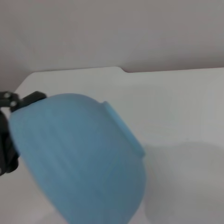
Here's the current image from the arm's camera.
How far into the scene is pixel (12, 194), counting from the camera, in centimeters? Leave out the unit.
53.3
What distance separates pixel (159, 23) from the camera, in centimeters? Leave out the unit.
48.7
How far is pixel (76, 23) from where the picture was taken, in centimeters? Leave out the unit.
59.1
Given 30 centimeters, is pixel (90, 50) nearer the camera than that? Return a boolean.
False
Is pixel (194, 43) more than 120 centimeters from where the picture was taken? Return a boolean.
False
